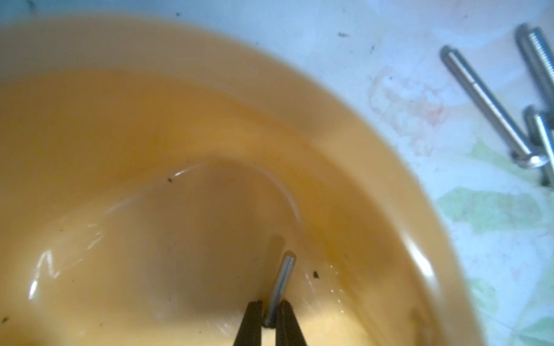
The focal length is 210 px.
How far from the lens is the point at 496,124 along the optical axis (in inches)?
3.51

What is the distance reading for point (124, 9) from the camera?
0.08 m

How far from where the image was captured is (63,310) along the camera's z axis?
8.7 cm

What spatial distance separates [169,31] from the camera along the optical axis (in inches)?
3.18

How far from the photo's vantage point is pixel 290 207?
90mm

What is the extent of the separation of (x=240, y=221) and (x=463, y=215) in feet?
0.32

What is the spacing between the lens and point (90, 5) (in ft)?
0.26

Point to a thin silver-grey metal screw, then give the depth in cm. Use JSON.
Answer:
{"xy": [283, 276], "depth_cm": 9.2}

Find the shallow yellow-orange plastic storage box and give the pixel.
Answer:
(138, 116)

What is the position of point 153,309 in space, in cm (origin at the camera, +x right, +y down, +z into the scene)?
(-5.8, 6.0, 9.1)

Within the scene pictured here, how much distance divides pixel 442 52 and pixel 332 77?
0.138 ft

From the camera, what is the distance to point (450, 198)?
9.3 cm

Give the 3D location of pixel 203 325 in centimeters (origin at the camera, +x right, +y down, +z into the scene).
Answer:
(-3.5, 6.8, 9.3)

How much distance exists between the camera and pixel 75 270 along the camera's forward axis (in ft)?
0.28

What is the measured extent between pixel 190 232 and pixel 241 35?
0.256 ft

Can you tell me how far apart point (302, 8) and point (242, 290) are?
111 mm
